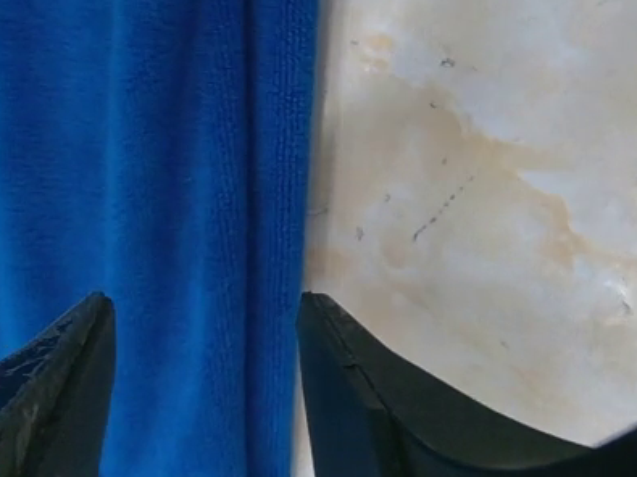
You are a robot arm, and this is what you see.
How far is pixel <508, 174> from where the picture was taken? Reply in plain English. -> The range from the camera to pixel <508, 174> is 17.0 centimetres.
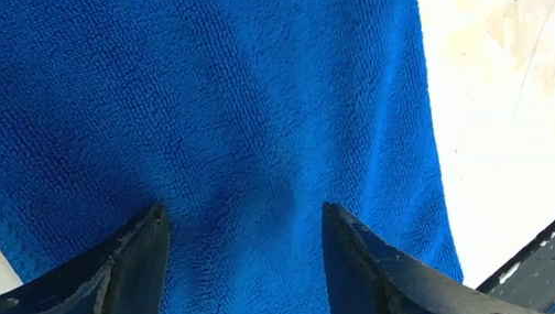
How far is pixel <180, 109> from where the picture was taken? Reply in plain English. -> The range from the camera to pixel <180, 109> is 14.4 centimetres.
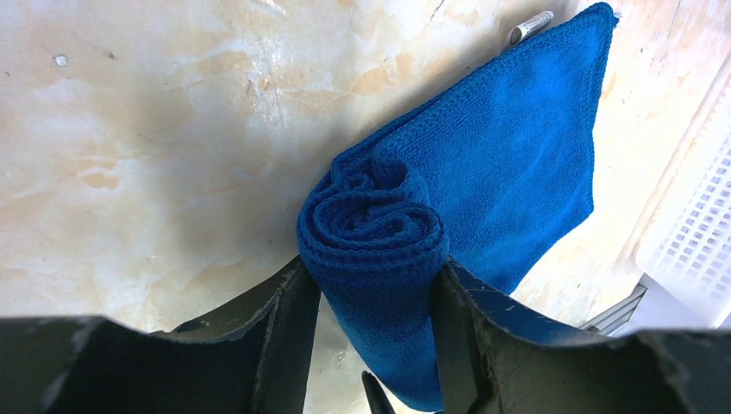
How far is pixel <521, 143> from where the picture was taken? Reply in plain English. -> The range from the camera to pixel <521, 143> is 18.7 centimetres.
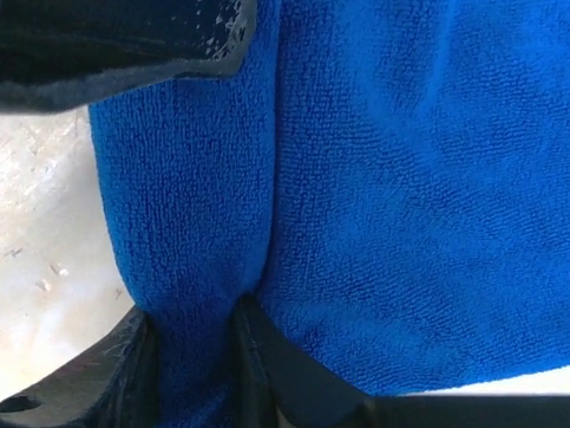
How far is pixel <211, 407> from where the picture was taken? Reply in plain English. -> The range from the camera to pixel <211, 407> is 12.9 centimetres.
